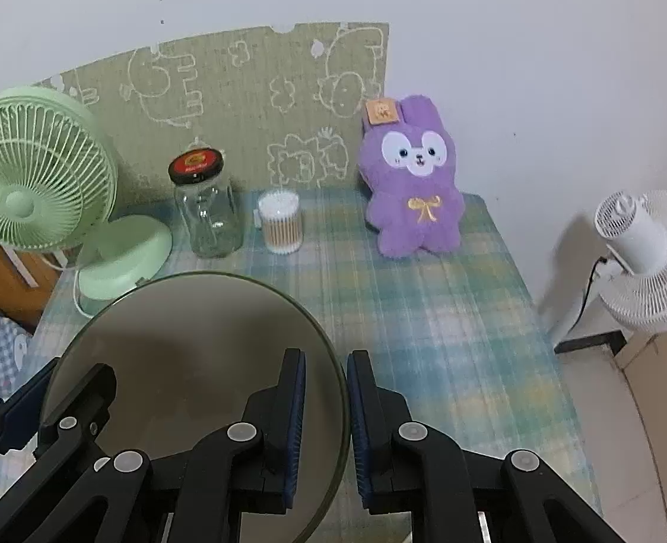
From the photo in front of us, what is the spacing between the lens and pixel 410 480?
0.224 ft

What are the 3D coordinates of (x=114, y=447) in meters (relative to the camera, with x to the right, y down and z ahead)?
(-0.100, 0.082, 0.133)

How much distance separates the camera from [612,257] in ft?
1.756

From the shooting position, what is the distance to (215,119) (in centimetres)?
49.0

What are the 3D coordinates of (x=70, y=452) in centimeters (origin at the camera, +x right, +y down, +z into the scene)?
(-7.9, 5.5, 7.9)

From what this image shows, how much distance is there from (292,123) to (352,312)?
28.8cm

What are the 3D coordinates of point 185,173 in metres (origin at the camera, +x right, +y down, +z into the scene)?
(-0.179, -0.119, 0.406)

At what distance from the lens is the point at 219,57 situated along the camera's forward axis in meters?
0.421

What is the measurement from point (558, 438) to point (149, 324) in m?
0.397

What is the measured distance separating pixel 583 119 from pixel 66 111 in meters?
0.751

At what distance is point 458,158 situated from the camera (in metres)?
0.564

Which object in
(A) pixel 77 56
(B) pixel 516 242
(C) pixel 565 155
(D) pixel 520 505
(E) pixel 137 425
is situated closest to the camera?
(D) pixel 520 505

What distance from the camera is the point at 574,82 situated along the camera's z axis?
1.479 ft

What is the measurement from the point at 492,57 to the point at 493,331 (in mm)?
388

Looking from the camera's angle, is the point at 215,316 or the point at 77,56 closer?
the point at 215,316

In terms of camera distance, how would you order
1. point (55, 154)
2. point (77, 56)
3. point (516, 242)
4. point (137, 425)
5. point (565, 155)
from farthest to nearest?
point (516, 242), point (565, 155), point (77, 56), point (55, 154), point (137, 425)

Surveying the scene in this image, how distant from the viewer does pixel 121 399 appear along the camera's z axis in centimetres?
13.9

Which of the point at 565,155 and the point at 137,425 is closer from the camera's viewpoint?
the point at 137,425

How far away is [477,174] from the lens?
1.924 feet

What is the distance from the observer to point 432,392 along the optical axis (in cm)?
36.4

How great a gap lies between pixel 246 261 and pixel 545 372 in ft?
1.360

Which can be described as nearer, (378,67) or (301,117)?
(378,67)

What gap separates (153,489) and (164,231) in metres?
0.531
